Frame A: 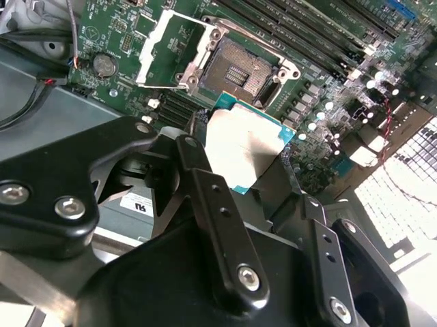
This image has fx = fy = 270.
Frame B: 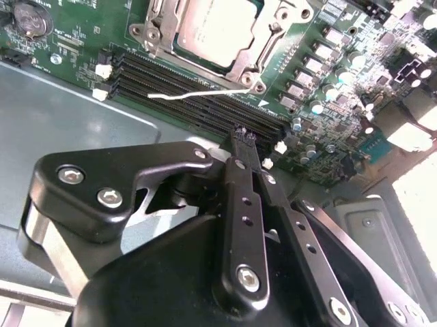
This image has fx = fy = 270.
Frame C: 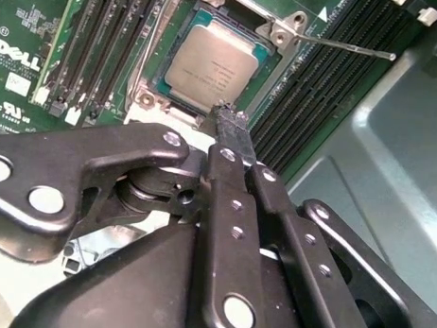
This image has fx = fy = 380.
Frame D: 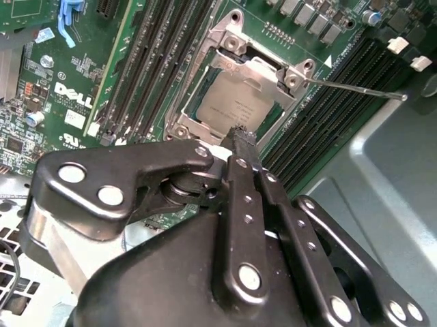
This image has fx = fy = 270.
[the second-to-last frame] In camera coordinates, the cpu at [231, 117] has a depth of 16 centimeters.
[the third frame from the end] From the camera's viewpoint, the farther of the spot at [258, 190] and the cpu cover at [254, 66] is the cpu cover at [254, 66].
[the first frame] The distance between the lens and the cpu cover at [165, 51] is 25 centimeters.
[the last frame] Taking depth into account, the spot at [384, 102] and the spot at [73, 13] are 21 centimeters apart.
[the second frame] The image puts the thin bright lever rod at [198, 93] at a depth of 20 centimeters.
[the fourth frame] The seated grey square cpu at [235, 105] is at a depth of 18 centimeters.
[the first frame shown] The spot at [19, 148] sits 19 centimeters from the camera.
